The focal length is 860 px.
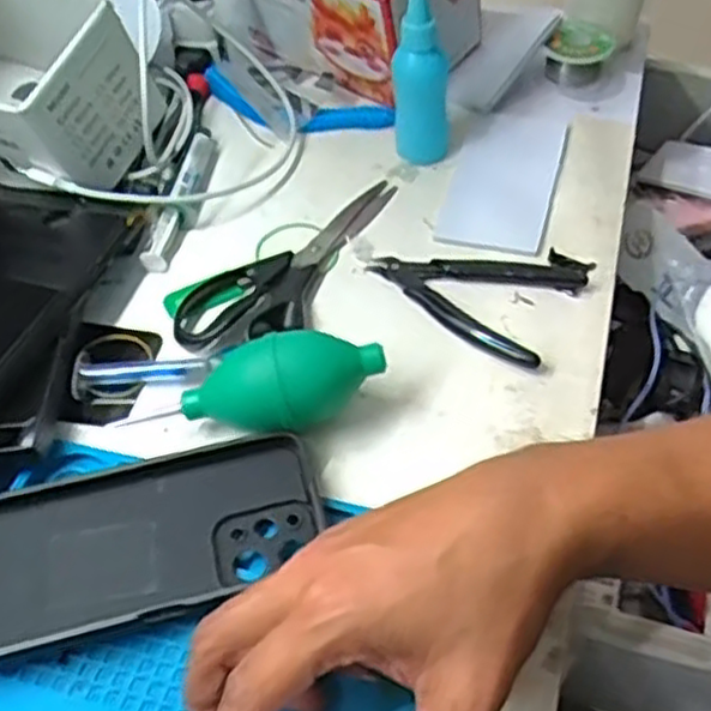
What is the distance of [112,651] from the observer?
15.02 inches

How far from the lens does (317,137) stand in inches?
24.00

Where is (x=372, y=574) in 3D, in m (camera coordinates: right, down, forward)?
(0.006, 0.078, 0.305)

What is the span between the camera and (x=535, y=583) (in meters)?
0.305

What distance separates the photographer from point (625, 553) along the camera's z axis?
1.078ft

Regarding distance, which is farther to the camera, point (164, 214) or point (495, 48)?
point (495, 48)

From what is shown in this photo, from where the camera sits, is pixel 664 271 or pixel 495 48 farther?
pixel 495 48

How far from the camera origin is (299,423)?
425 millimetres

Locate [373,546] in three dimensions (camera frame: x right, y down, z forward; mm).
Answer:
(7, 69, 313)

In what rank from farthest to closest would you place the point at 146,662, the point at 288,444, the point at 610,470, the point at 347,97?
the point at 347,97 → the point at 288,444 → the point at 146,662 → the point at 610,470

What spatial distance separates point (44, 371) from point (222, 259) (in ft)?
0.452

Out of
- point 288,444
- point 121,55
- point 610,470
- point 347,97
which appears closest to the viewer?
point 610,470

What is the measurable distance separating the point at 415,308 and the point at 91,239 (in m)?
0.224

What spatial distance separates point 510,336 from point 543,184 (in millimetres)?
130

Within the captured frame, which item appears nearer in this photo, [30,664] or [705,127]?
[30,664]

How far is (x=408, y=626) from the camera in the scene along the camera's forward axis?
11.81 inches

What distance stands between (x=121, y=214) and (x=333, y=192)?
13.6 centimetres

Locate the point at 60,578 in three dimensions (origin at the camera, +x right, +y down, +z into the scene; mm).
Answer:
(-135, 102, 398)

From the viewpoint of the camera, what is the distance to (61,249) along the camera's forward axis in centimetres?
58.0

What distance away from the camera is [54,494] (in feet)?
1.391

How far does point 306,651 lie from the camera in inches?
11.98

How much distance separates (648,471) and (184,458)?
0.732ft

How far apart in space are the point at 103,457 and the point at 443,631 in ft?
0.719
